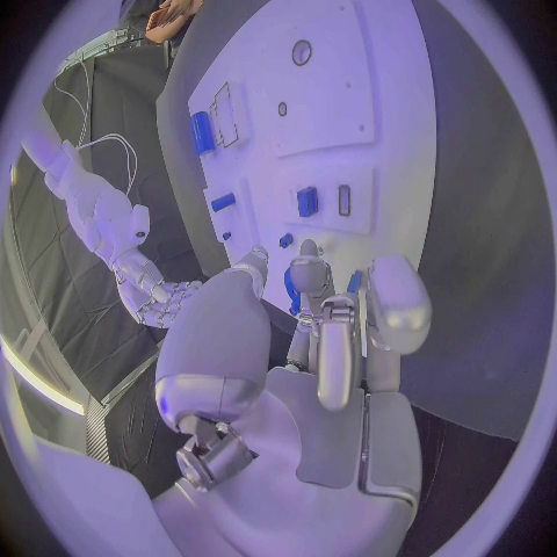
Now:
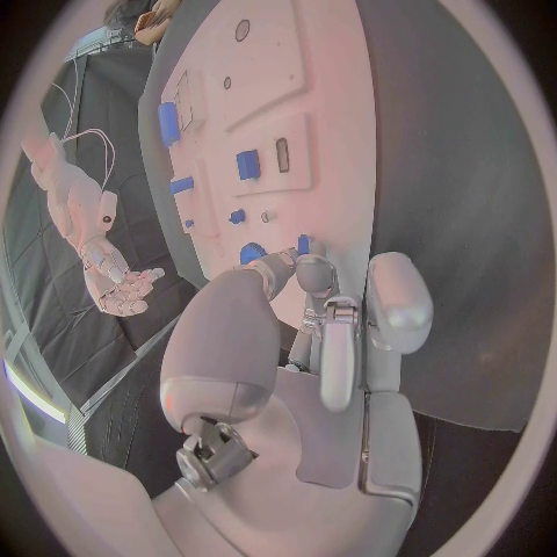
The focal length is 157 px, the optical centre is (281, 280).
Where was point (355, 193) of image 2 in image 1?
[407, 246]
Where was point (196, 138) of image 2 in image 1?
[238, 155]
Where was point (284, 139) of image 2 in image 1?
[348, 187]
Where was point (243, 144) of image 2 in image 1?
[299, 177]
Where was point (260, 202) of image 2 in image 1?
[314, 235]
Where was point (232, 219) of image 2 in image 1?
[282, 244]
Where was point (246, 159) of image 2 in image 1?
[308, 199]
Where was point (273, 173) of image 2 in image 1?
[331, 213]
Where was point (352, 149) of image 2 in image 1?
[409, 210]
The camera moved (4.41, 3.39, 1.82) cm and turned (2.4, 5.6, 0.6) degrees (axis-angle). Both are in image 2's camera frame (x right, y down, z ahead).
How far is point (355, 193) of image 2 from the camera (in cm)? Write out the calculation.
Match in image 1: (407, 246)
Lens distortion: too large to triangulate
Depth ≈ 10.7 cm
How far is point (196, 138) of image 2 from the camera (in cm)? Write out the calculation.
Match in image 1: (238, 155)
Lens distortion: too large to triangulate
Depth ≈ 18.7 cm
